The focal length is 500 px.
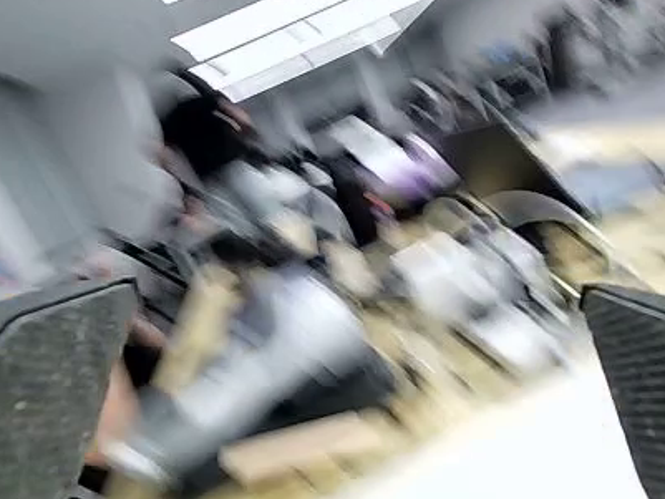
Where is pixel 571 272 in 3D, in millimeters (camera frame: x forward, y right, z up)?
(711, 347, -33)

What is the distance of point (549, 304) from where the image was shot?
0.529 metres

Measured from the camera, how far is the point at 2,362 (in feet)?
0.195

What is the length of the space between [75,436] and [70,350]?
0.013 metres

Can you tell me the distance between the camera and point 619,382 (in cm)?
7.8

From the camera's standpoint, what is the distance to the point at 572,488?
1.125ft

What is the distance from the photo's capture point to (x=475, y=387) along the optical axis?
52.0cm

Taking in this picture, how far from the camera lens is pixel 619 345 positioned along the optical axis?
0.078 meters

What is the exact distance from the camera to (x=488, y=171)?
856 mm

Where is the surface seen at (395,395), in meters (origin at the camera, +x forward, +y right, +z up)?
(0.564, 0.072, -0.168)

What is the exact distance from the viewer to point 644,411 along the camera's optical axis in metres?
0.070

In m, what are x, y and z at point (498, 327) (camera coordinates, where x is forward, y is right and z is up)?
(0.536, 0.182, -0.085)

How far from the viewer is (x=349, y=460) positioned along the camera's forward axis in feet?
1.595
